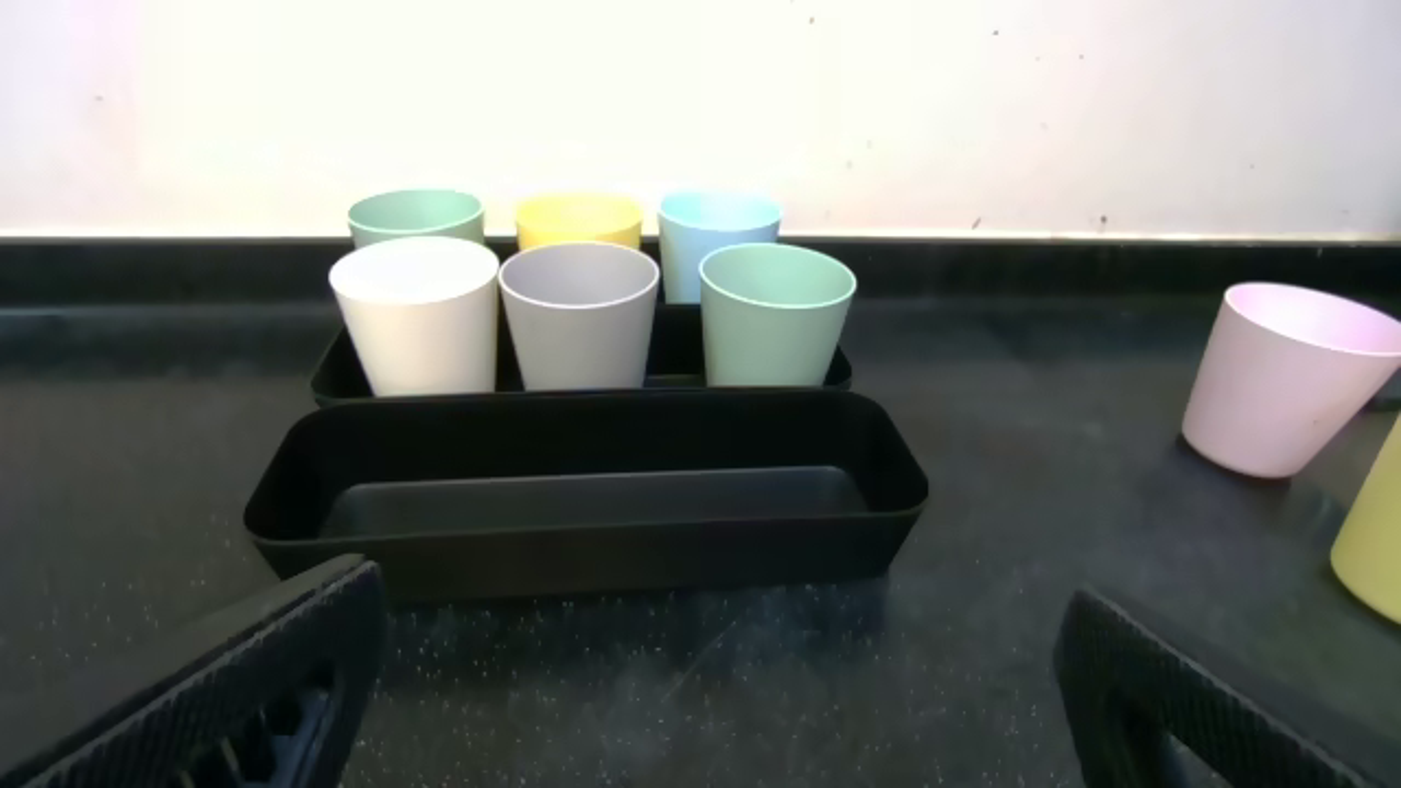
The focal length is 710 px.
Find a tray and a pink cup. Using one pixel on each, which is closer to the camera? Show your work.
Tray: pixel (583, 546), depth ≈ 25.9 cm
Pink cup: pixel (1286, 377), depth ≈ 33.4 cm
Comparison: 25.9 < 33.4
Closer: tray
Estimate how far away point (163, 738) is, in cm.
6.4
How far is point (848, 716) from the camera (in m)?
0.24
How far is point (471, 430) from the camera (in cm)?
31.8
